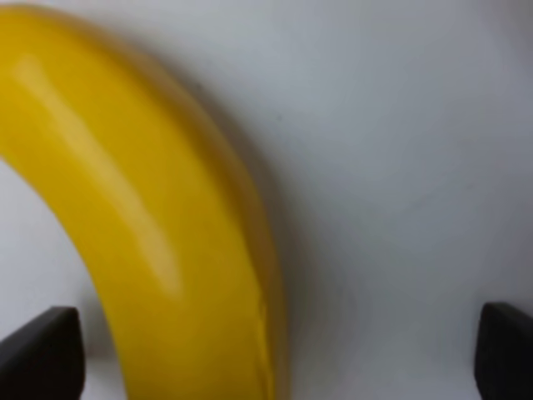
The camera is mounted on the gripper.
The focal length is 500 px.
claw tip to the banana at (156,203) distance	4.9 centimeters
